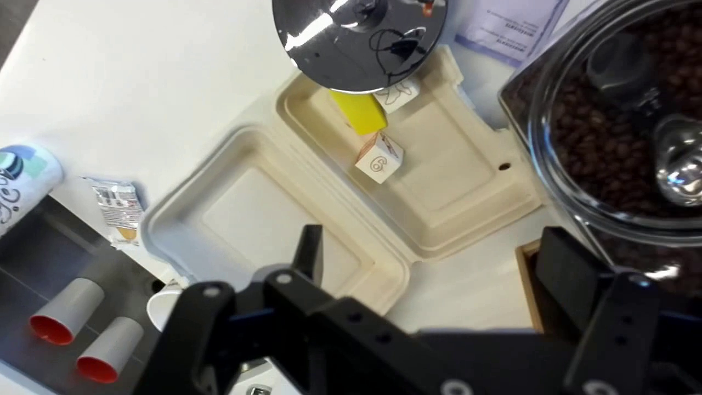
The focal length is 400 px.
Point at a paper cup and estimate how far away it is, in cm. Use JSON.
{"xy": [57, 322], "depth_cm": 82.9}
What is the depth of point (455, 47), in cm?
32.5
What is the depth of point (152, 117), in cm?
40.6
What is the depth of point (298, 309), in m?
0.099
